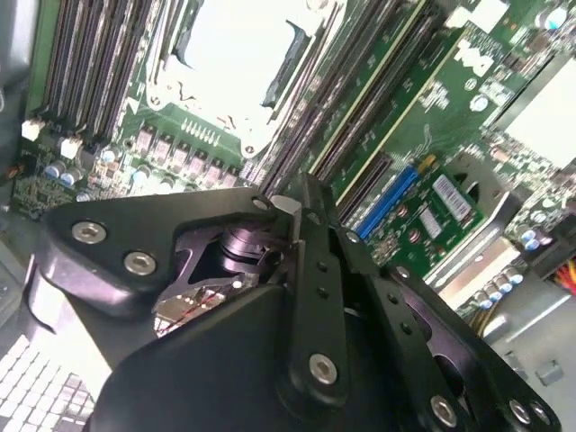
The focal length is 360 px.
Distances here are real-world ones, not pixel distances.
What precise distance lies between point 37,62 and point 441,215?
0.702 feet

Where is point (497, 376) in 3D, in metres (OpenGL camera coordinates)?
(0.053, -0.041, -0.089)

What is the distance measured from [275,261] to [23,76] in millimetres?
174

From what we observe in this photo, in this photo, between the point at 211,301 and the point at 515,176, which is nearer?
the point at 515,176

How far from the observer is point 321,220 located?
5.17 inches

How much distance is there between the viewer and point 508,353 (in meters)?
0.235

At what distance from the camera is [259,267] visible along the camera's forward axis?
4.48 inches

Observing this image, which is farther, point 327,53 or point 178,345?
point 327,53

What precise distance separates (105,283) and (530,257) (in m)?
0.253

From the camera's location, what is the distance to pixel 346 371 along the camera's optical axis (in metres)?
0.066

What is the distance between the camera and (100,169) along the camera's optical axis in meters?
0.212

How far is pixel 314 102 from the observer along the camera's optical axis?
7.34 inches

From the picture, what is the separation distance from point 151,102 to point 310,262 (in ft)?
0.466

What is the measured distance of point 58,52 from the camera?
0.578 ft

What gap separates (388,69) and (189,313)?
0.625 ft

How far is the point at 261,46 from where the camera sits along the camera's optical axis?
16.8 centimetres

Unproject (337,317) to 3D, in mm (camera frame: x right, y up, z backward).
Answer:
(11, -23, -79)

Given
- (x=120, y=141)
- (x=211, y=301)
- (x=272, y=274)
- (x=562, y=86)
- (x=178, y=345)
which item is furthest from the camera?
(x=211, y=301)

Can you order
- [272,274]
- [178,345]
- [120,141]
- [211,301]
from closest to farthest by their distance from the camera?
[178,345] < [272,274] < [120,141] < [211,301]

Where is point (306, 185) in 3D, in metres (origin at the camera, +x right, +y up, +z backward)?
(0.009, 0.012, -0.155)

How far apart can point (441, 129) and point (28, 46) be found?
0.713 feet

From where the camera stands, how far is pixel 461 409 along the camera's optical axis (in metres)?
0.070

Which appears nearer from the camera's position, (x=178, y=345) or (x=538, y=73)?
(x=178, y=345)
